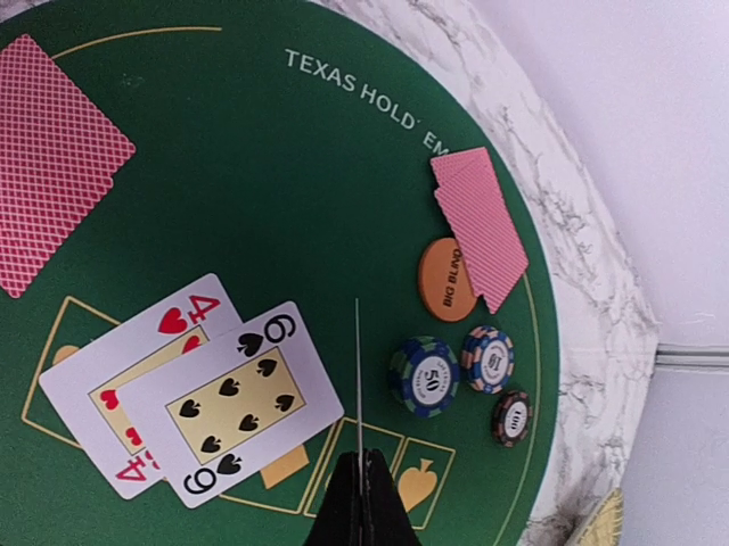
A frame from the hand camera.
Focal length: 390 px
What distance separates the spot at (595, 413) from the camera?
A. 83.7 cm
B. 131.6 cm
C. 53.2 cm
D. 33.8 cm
D
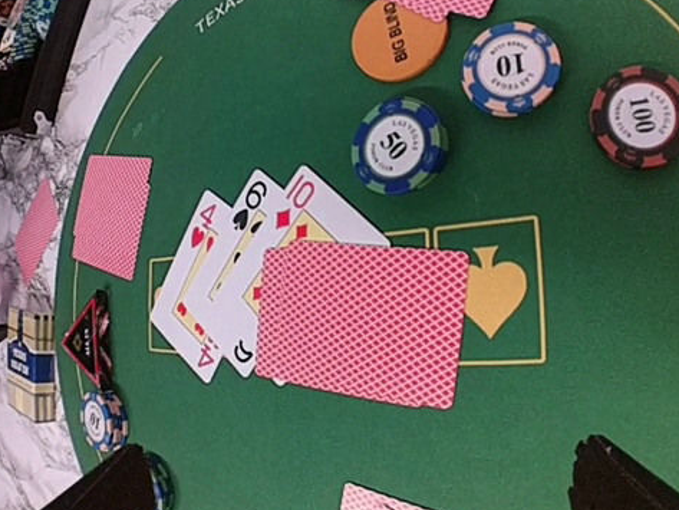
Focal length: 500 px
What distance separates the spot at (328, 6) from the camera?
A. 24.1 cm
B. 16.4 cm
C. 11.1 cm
A
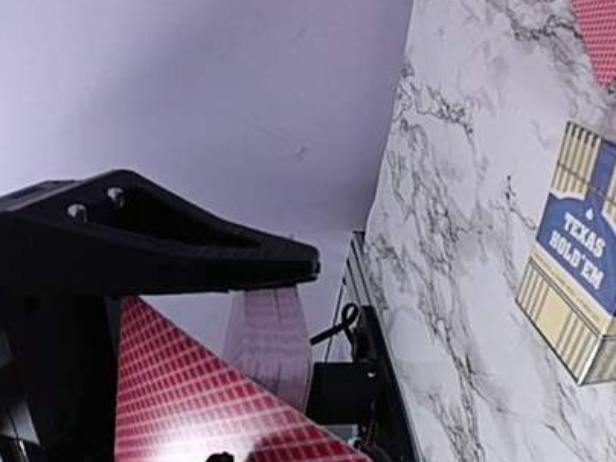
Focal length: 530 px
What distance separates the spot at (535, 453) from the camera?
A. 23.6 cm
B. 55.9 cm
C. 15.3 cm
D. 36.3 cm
A
